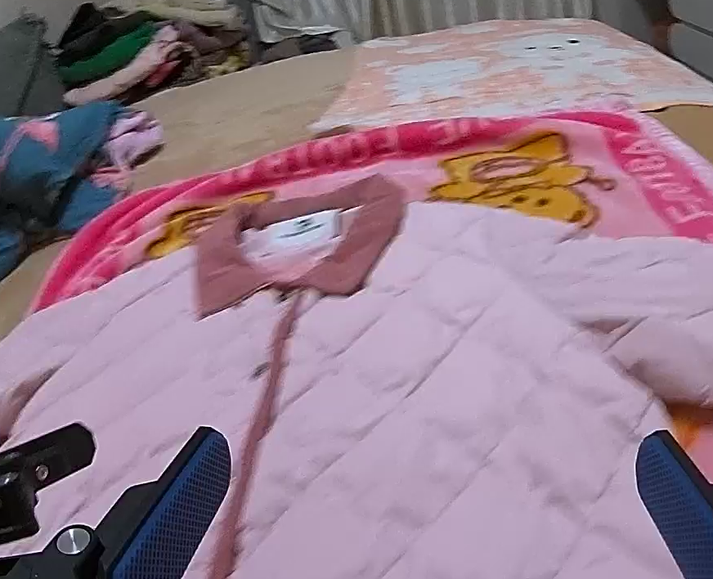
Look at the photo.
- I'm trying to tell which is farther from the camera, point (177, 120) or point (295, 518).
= point (177, 120)
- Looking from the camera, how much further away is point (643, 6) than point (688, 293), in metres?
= 1.898
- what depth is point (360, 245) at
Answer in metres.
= 0.472
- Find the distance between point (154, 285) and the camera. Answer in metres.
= 0.527
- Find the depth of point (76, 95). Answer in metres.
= 1.865
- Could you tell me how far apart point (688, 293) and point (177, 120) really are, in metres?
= 1.383
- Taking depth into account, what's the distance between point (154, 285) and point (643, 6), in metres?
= 2.956
